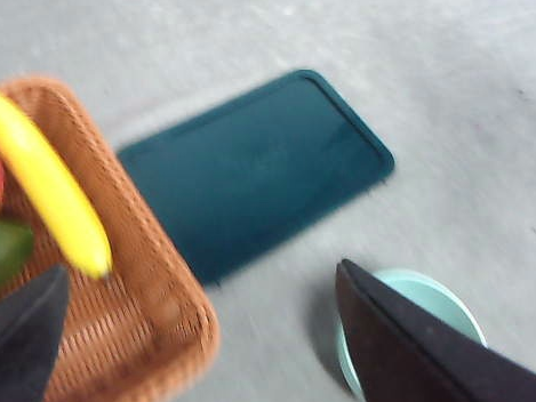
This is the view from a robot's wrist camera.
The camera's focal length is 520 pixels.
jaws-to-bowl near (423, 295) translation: 7.6 in to the right / 8.2 in down / 11.2 in forward
